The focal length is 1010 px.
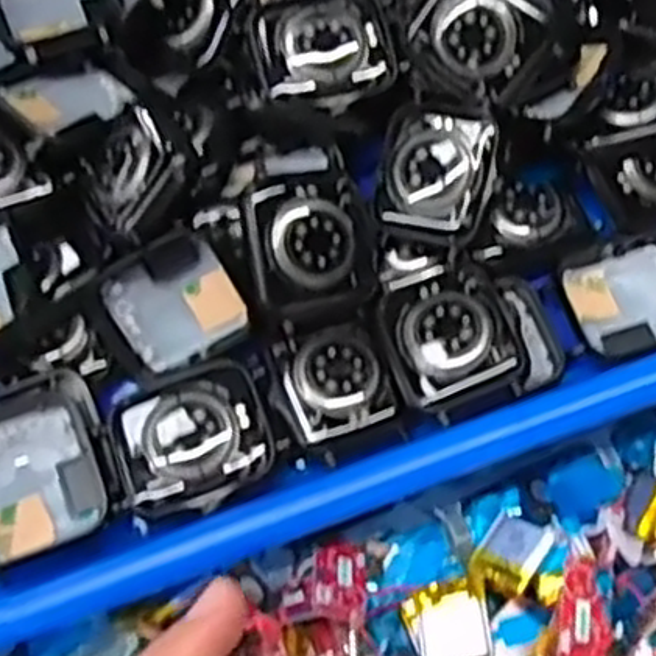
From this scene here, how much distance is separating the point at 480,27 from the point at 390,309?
86mm

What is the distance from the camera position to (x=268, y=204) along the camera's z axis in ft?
0.93

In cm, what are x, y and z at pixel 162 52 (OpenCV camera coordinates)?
(-5.2, -9.0, 33.1)

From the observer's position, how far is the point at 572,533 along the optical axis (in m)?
0.28

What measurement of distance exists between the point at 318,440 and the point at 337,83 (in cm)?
10.4

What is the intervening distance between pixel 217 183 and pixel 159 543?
10.1 cm

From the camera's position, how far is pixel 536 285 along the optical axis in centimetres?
29.8

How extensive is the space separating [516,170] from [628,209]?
0.04m

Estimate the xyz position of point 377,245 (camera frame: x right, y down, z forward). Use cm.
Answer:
(1.5, -2.5, 29.7)

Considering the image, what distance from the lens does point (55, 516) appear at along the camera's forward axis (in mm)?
281

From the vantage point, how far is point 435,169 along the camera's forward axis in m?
0.29

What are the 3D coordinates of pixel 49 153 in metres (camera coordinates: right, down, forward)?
(-0.082, -0.053, 0.310)

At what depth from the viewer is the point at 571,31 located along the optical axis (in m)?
0.30

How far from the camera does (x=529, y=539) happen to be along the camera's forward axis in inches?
11.04

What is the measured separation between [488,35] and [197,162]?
9.1cm

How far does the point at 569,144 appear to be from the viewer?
0.984 feet

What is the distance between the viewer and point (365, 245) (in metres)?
0.29
